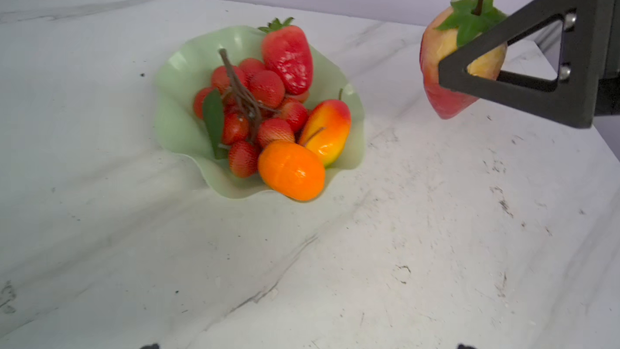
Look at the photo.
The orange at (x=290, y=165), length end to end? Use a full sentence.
The true length of the orange at (x=290, y=165), not its pixel size, is 6.3cm.
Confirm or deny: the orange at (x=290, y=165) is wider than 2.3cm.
Yes.
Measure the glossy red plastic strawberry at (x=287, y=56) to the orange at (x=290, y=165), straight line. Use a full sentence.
From the glossy red plastic strawberry at (x=287, y=56) to the orange at (x=290, y=165) it is 14.1cm.
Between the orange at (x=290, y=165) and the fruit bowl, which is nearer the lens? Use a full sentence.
The nearer to the camera, of the fruit bowl and the orange at (x=290, y=165), is the orange.
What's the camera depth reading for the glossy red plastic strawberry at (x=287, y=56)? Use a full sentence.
The range from the camera to the glossy red plastic strawberry at (x=287, y=56) is 32.8cm.
